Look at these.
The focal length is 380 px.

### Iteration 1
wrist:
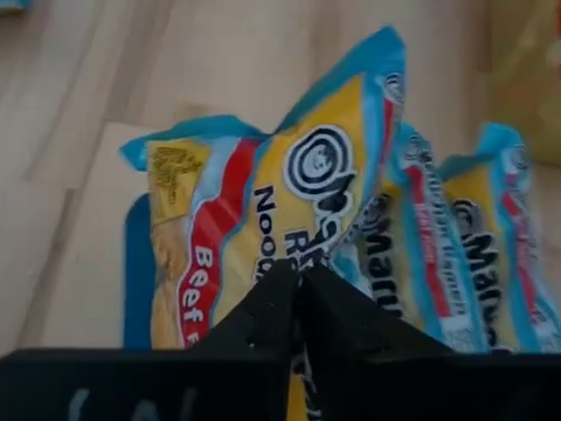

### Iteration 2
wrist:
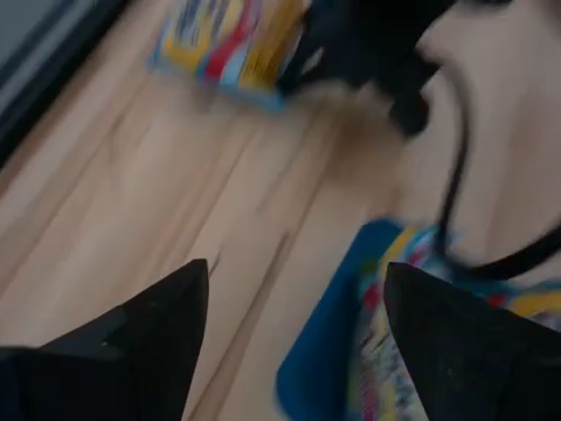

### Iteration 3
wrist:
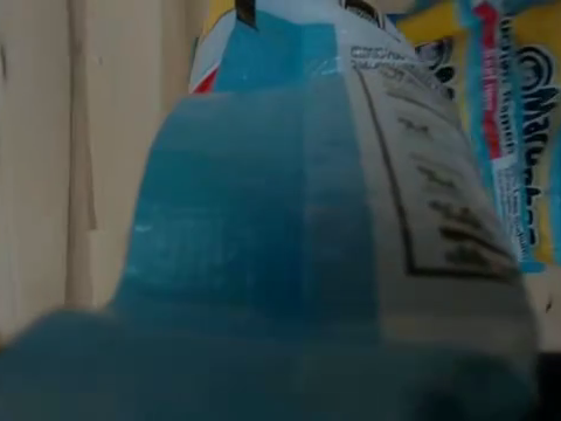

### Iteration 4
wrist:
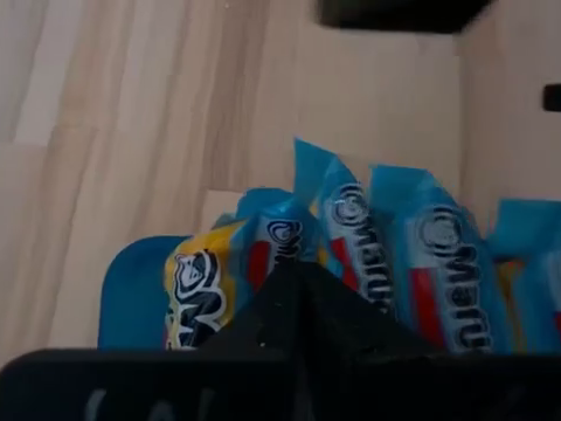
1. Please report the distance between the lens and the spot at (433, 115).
The scene depth at the spot at (433, 115) is 8.3 inches.
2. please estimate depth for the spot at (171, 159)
The range from the camera to the spot at (171, 159) is 8.1 inches.
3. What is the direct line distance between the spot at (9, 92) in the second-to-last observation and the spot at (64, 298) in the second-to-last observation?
From the spot at (9, 92) in the second-to-last observation to the spot at (64, 298) in the second-to-last observation it is 5.6 inches.
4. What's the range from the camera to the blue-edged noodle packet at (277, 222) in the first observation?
The distance from the camera to the blue-edged noodle packet at (277, 222) in the first observation is 4.7 inches.
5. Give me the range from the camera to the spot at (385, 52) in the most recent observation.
Along the camera's viewing axis, the spot at (385, 52) in the most recent observation is 8.6 inches out.
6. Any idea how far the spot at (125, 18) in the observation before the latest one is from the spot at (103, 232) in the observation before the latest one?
The vector from the spot at (125, 18) in the observation before the latest one to the spot at (103, 232) in the observation before the latest one has a length of 5.4 inches.
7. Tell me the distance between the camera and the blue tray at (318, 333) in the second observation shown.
From where the picture was taken, the blue tray at (318, 333) in the second observation shown is about 10.4 inches away.
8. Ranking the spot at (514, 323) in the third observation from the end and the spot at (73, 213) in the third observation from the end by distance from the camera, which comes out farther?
Of the spot at (514, 323) in the third observation from the end and the spot at (73, 213) in the third observation from the end, the camera is farther from the spot at (73, 213) in the third observation from the end.
